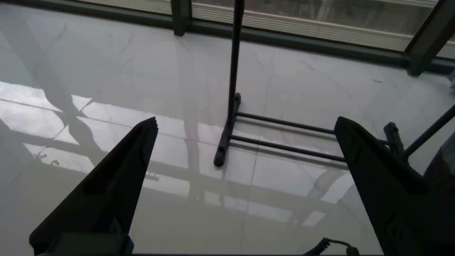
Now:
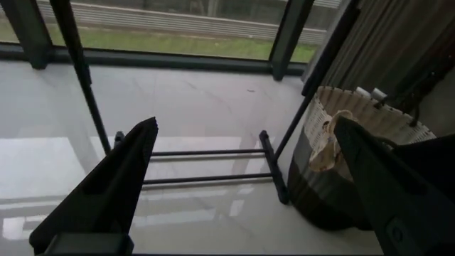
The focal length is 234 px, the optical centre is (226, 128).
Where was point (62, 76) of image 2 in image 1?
[195, 44]
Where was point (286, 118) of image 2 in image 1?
[421, 117]
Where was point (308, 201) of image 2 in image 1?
out of view
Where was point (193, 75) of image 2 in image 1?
[311, 57]
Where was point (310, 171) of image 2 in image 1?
out of view
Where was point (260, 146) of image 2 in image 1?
[384, 138]
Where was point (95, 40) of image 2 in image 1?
[226, 15]
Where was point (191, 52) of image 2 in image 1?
[314, 34]
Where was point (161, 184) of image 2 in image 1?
[271, 148]
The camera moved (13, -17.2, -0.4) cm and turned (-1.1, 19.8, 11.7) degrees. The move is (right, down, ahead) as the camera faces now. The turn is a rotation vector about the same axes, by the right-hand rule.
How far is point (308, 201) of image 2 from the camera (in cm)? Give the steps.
In image 1: out of view, so can't triangulate
Depth by eye ≈ 91.9 cm
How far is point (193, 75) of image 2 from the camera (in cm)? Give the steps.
In image 1: (311, 57)
Lens distortion: small
With the camera's turn undone = (311, 57) rotated by (1.1, -19.8, -11.7) degrees = (212, 49)
Parallax in y = 49 − 75 = -26 px
Pixels from centre = 49 − 128 = -79 px
Depth = (focal length × move down − pixels from centre × move ahead) / parallax = (234 × (-17.2) − (-79) × (-0.4)) / (-26) = (-4024.8 − 31.6) / (-26) = -4056.4 / (-26) = 156.0 cm
